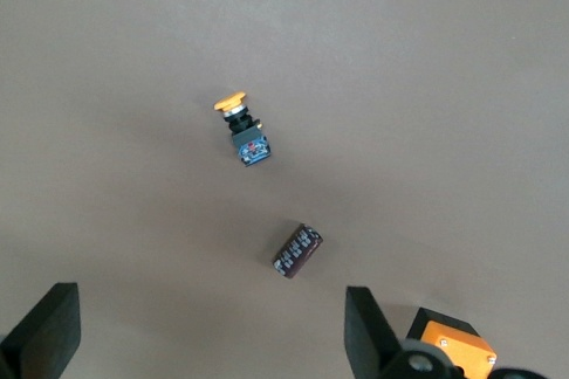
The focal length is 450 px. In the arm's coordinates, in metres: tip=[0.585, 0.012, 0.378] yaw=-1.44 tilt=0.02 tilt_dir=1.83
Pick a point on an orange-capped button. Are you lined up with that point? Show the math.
Orange-capped button: at (244, 129)
Going straight down, the gripper lands at: (240, 148)
Gap right in the image ≈ 0.004 m
Gap up in the image ≈ 0.022 m
Image right, in the arm's axes = (cos(yaw), sin(yaw)) = (cos(-1.44), sin(-1.44)) = (0.130, -0.991)
Image up, in the arm's axes = (-sin(yaw), cos(yaw)) = (0.991, 0.130)
Move = gap right × image right + gap up × image up = 0.004 × (0.130, -0.991) + 0.022 × (0.991, 0.130) = (0.022, -0.001) m
Target = tip + move = (0.585, 0.012) + (0.022, -0.001) = (0.607, 0.011) m
Length of the move = √(0.022² + (-0.001)²) = 0.022 m
Lined up (within 0.02 m)? 0.022 ≥ 0.02, so no
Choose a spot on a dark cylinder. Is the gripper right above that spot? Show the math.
Dark cylinder: at (297, 249)
Going straight down, the gripper lands at: (240, 148)
Gap right in the image ≈ 0.066 m
Gap up in the image ≈ -0.122 m
Image right, in the arm's axes = (cos(yaw), sin(yaw)) = (cos(-1.44), sin(-1.44)) = (0.130, -0.991)
Image up, in the arm's axes = (-sin(yaw), cos(yaw)) = (0.991, 0.130)
Move = gap right × image right + gap up × image up = 0.066 × (0.130, -0.991) + (-0.122) × (0.991, 0.130) = (-0.112, -0.081) m
Target = tip + move = (0.585, 0.012) + (-0.112, -0.081) = (0.473, -0.069) m
Length of the move = √((-0.112)² + (-0.081)²) = 0.138 m
Lined up (within 0.02 m)? 0.138 ≥ 0.02, so no
